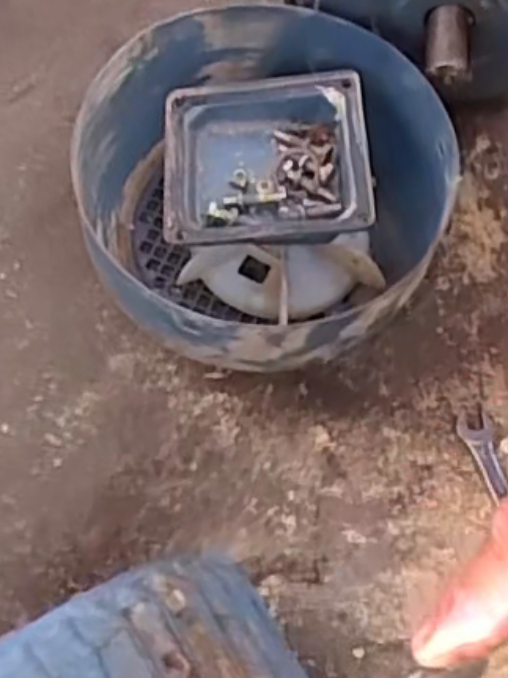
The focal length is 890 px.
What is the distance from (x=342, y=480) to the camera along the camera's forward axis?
530 mm

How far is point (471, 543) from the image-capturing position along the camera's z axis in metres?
0.515

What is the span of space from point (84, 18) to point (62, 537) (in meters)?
0.383

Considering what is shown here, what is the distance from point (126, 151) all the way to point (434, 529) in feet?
0.989

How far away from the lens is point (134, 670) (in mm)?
306

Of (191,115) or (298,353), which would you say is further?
(191,115)

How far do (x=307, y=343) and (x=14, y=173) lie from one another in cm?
25.4

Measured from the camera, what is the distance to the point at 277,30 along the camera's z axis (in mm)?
555

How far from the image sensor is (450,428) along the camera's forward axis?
0.541 meters

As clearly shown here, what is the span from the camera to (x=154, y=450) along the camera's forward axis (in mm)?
529

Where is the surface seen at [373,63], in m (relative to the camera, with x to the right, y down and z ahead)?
(0.077, -0.176, 0.555)

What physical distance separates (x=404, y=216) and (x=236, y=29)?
16.3 cm

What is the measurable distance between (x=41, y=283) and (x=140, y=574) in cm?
27.2

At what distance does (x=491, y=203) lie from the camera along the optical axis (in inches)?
23.87

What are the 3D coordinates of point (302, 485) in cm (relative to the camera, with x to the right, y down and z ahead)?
(2.8, 8.3, 53.0)

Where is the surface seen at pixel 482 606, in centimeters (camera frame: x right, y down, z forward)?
(5.6, 6.5, 23.2)

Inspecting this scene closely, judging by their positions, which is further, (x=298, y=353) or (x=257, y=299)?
(x=257, y=299)

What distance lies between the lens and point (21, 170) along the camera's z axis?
59.4 centimetres

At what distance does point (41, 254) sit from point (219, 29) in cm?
18.6

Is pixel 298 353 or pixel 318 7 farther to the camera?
pixel 318 7

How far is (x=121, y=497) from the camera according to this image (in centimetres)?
51.9
